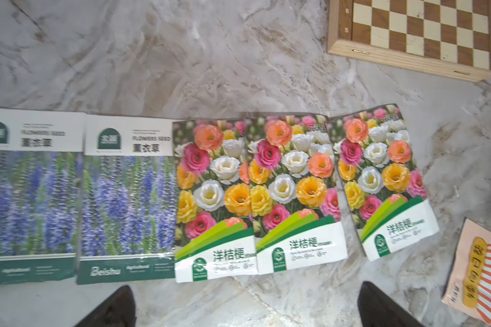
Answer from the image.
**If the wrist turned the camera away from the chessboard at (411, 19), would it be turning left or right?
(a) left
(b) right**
(a) left

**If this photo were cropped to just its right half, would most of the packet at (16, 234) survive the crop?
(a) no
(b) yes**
(a) no

